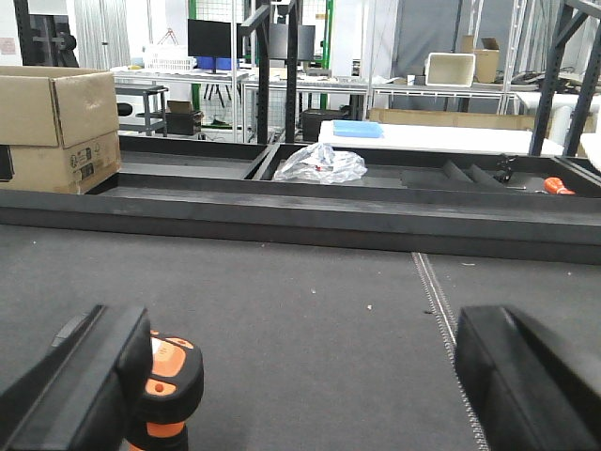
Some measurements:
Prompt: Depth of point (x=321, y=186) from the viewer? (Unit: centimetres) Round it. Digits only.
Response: 114

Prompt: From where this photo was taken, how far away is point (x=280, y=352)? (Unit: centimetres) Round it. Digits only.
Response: 61

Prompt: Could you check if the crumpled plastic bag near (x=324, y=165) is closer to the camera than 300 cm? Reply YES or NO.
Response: YES.

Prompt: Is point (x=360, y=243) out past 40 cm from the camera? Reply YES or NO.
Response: YES.

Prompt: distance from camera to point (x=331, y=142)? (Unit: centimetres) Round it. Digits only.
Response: 200

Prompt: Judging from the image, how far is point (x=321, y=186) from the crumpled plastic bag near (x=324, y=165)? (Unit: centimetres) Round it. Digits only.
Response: 47

